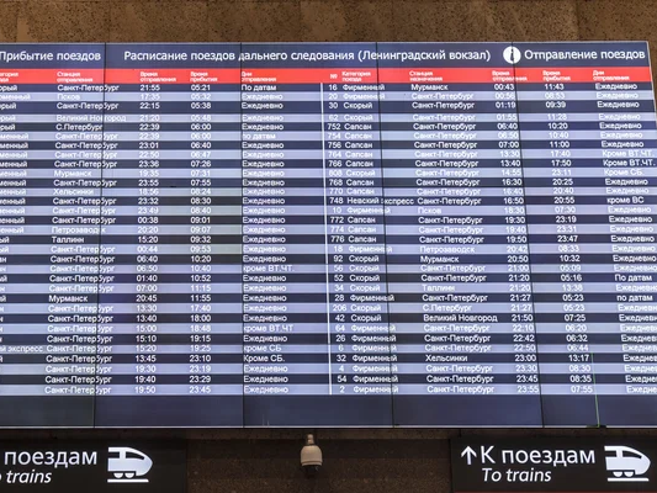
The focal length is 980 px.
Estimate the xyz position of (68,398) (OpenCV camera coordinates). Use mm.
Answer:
(-1783, 1044, 6666)

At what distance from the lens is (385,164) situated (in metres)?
7.18

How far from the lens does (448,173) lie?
23.6 ft

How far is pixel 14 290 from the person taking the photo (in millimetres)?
6863

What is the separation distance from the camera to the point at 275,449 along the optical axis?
687 cm

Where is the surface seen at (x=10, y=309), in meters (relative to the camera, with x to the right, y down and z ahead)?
(-2.23, 0.45, 6.82)

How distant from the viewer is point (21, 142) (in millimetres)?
7163

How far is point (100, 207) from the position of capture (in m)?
7.03

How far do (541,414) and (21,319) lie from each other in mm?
3669

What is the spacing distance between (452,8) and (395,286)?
244 cm

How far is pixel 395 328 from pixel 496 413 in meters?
0.90

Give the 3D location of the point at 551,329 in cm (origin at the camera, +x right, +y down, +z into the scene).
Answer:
(157, 58, 688)

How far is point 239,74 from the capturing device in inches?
290

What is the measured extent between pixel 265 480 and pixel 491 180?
2.70m

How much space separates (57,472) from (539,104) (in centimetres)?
439

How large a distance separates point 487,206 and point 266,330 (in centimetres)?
184

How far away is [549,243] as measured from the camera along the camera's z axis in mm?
7067

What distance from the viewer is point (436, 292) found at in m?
6.92
